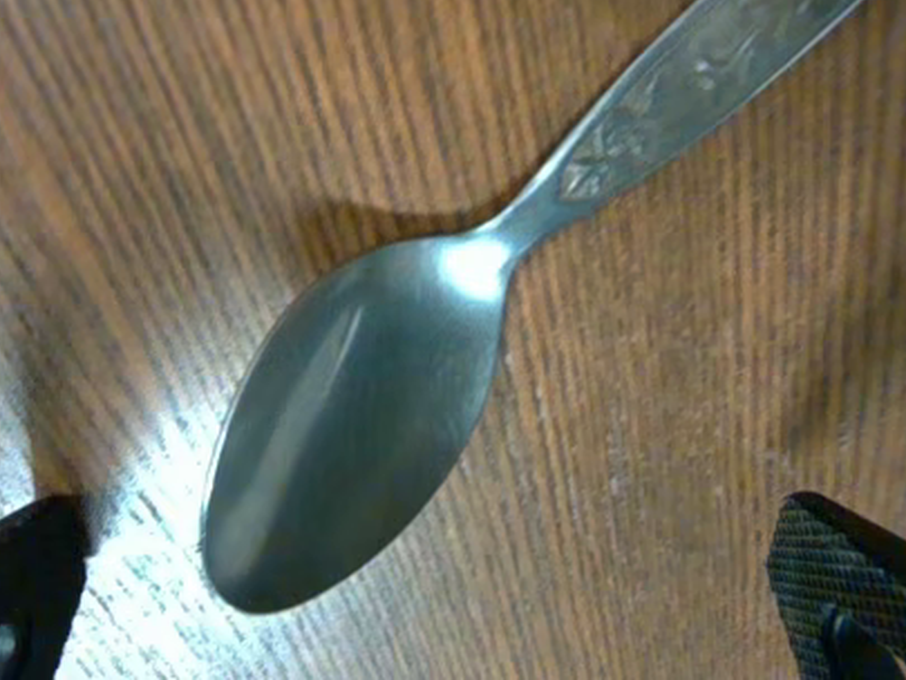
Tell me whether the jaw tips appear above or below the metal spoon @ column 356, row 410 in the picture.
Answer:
below
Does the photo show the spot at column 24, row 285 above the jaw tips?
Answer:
yes
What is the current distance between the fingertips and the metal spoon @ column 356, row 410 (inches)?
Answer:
0.9 inches
